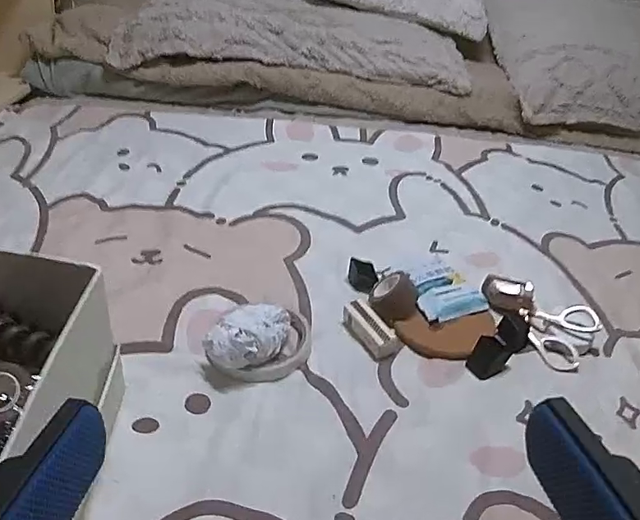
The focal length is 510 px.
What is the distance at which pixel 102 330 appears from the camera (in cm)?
30.6

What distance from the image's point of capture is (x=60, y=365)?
24.1 cm

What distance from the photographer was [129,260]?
0.498 m

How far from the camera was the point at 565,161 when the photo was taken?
30.85 inches

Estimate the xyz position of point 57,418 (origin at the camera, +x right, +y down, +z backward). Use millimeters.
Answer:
(-55, 33, -92)

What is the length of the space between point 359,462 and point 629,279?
0.419m

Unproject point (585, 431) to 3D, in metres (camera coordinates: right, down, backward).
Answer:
(0.054, 0.035, -0.089)

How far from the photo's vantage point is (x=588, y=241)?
59.3cm

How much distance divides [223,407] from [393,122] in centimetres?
62.9

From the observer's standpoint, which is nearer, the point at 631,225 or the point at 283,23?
the point at 631,225

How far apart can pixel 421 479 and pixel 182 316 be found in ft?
0.820

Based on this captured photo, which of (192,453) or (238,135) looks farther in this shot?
(238,135)

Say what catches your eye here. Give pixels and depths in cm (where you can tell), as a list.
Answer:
- white box [87, 309]: 27.8 cm
- bear-print blanket [317, 518]: 29.2 cm
- ring [287, 369]

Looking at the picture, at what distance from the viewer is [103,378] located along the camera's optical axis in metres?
0.311

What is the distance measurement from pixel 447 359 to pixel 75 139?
615 millimetres

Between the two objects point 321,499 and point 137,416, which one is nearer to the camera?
point 321,499

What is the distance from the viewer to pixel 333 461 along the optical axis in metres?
0.331

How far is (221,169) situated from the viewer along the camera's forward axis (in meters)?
0.667
